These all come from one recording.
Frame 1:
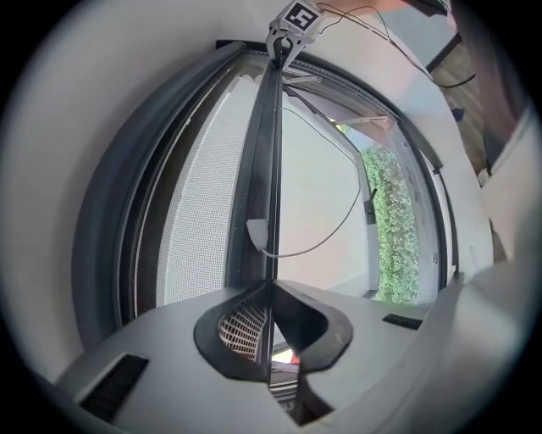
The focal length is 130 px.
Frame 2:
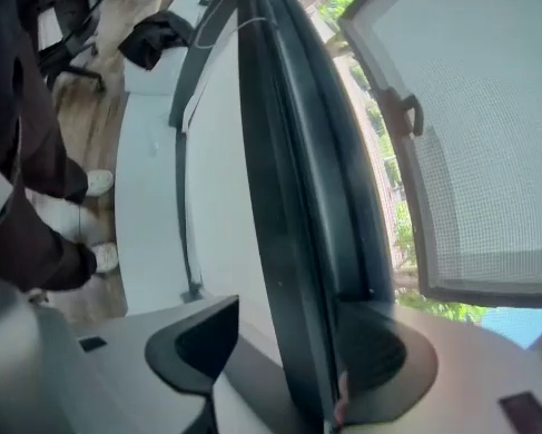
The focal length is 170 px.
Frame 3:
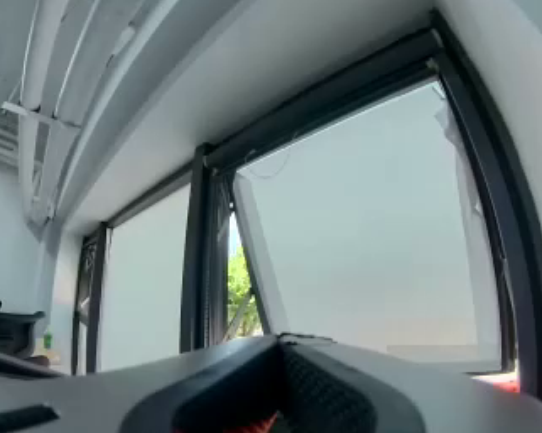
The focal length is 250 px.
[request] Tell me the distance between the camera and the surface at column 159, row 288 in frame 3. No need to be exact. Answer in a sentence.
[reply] The camera depth at the surface at column 159, row 288 in frame 3 is 133 cm.
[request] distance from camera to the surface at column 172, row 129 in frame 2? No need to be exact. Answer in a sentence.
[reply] The camera is separated from the surface at column 172, row 129 in frame 2 by 79 cm.
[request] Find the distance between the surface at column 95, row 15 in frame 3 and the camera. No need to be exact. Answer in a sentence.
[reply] The camera is separated from the surface at column 95, row 15 in frame 3 by 60 cm.
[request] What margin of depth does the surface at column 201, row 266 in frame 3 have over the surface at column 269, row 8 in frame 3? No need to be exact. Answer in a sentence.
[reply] The distance from the camera to the surface at column 201, row 266 in frame 3 exceeds that to the surface at column 269, row 8 in frame 3 by 38 cm.
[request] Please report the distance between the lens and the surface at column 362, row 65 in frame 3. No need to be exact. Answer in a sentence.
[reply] The estimated depth of the surface at column 362, row 65 in frame 3 from the camera is 56 cm.
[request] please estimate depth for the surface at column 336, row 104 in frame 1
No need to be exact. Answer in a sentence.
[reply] From the lens, the surface at column 336, row 104 in frame 1 is about 44 cm away.
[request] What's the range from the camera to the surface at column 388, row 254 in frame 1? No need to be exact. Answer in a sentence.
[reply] The camera's distance to the surface at column 388, row 254 in frame 1 comes out to 246 cm.
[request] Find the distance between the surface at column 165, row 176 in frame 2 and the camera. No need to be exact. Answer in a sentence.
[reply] From the look of it, the surface at column 165, row 176 in frame 2 is 76 cm from the camera.
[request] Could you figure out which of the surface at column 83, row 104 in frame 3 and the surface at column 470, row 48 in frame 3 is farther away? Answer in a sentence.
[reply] Ranking the surface at column 83, row 104 in frame 3 and the surface at column 470, row 48 in frame 3 by depth, the farther comes out as the surface at column 83, row 104 in frame 3.
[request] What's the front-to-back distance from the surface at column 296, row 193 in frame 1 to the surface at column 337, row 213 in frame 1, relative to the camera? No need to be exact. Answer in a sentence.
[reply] The offset in depth of the surface at column 337, row 213 in frame 1 relative to the surface at column 296, row 193 in frame 1 is 10 cm.
